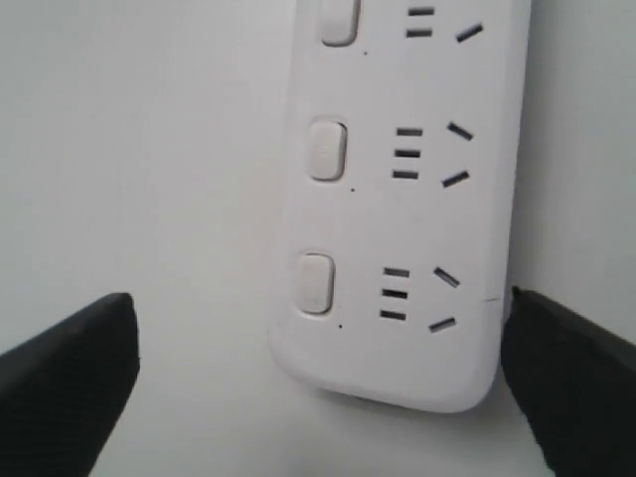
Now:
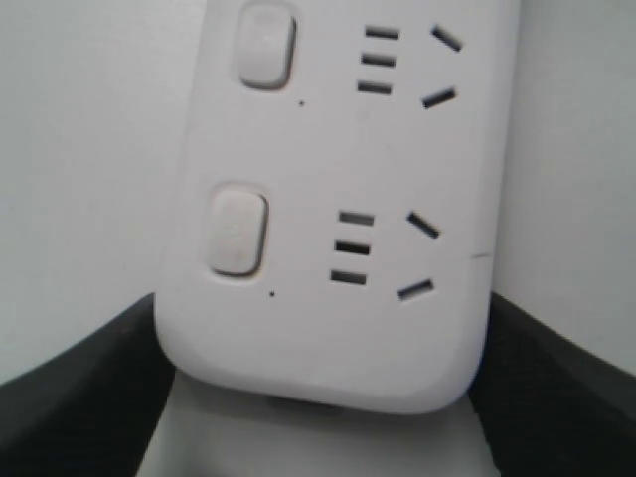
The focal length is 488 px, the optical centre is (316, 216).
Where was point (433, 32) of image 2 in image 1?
[449, 127]
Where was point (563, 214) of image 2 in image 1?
[593, 245]
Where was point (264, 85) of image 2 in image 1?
[327, 179]
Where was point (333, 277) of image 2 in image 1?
[382, 315]
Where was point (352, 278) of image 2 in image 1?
[395, 315]
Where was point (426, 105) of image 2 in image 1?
[445, 184]
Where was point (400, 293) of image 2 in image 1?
[431, 327]
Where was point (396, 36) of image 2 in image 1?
[420, 133]
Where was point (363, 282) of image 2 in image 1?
[403, 318]
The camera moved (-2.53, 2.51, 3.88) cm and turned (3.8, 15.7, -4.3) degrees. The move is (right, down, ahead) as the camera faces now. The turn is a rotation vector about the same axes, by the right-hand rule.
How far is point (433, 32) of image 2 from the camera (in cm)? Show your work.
Same point in image 1: (449, 127)
Lens distortion: small
With the camera's turn undone = (449, 127) rotated by (-3.8, -15.7, 4.3) degrees = (316, 168)
Shift in y = 168 - 32 = 136 px
Pixels from centre = 168 - 216 = -48 px
Depth = (focal length * move down - pixels from centre * move ahead) / shift = (488 * 2.51 - (-48) * 3.88) / 136 = (1224.88 - (-186.24)) / 136 = 1411.12 / 136 = 10.4 cm
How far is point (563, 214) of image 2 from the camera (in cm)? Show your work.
Same point in image 1: (593, 245)
Lens distortion: small
With the camera's turn undone = (593, 245) rotated by (-3.8, -15.7, 4.3) degrees = (434, 287)
Shift in x = 434 - 563 = -129 px
Pixels from centre = 434 - 316 = 118 px
Depth = (focal length * move right - pixels from centre * move ahead) / shift = (488 * (-2.53) - 118 * 3.88) / (-129) = (-1234.64 - 457.84) / (-129) = -1692.48 / (-129) = 13.1 cm
